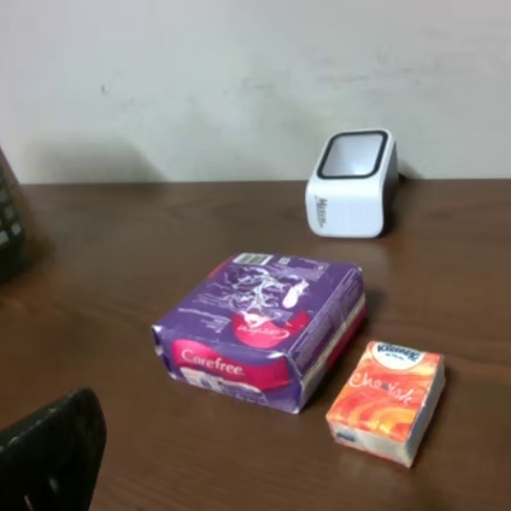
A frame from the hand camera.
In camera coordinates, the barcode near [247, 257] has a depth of 15.7 inches.
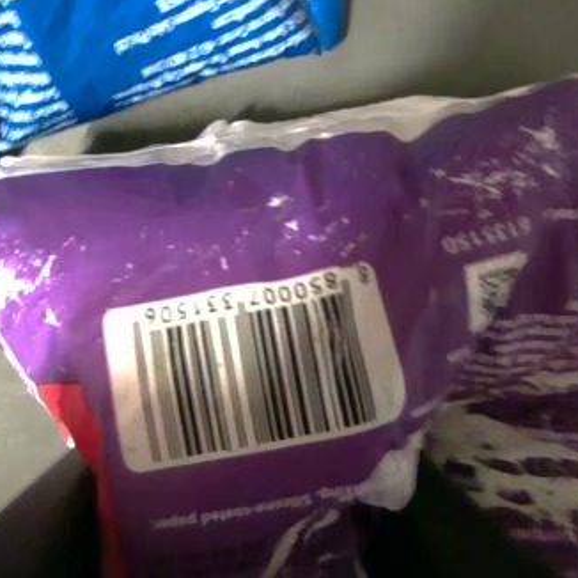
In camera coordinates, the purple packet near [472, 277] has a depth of 2.7 inches.
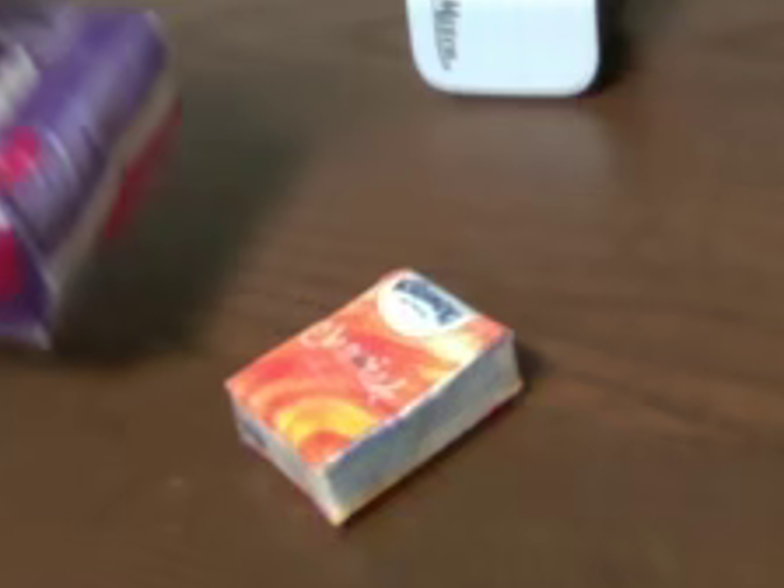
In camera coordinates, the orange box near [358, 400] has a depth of 12.7 inches.
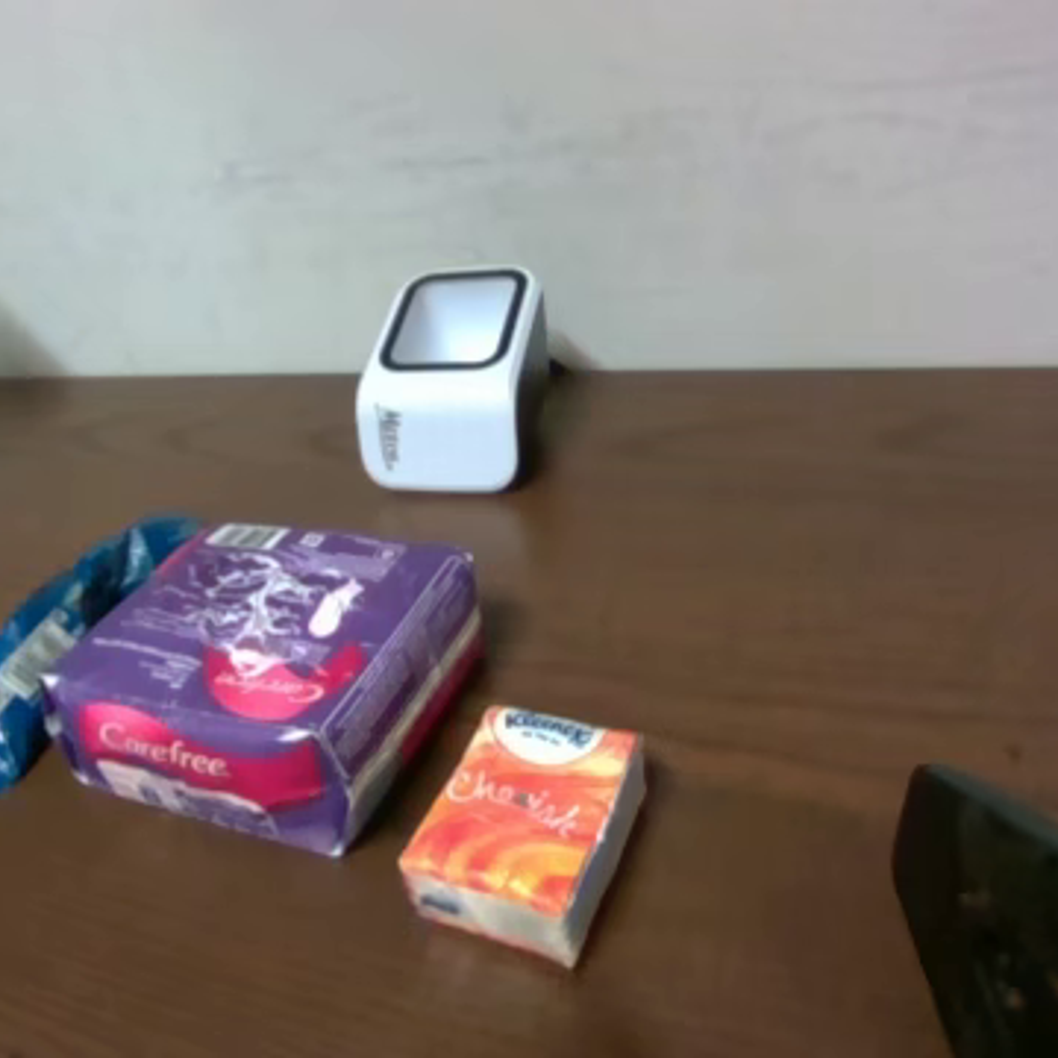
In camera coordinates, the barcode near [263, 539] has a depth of 15.3 inches.
